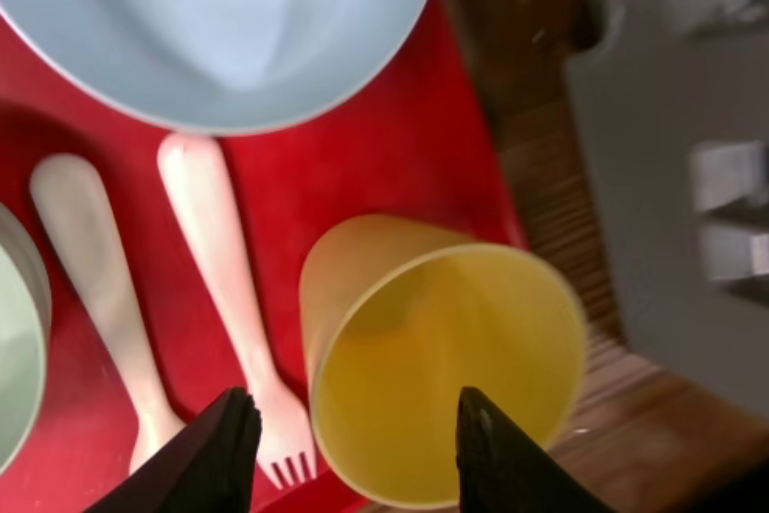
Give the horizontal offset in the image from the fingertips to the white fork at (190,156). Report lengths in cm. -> left by 5.6cm
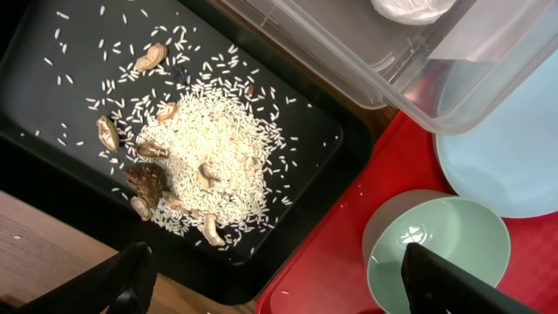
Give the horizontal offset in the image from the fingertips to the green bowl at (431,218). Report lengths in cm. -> right by 14.3cm
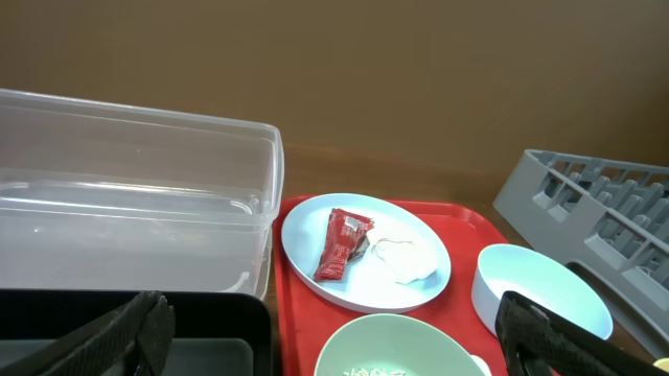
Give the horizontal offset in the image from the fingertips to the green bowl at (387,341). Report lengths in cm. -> right by 4.1cm
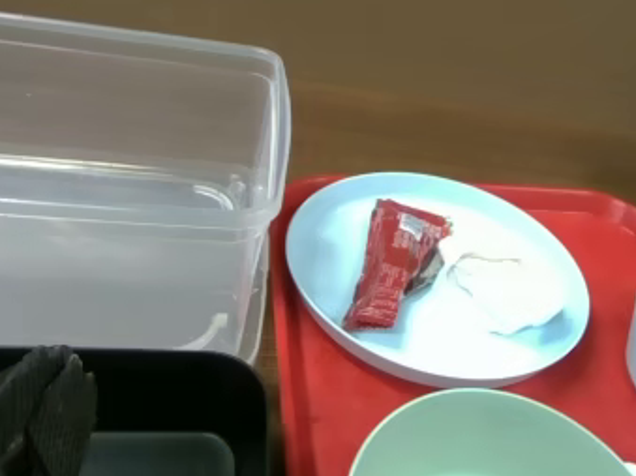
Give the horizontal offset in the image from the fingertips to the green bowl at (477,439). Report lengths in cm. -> right by 4.1cm
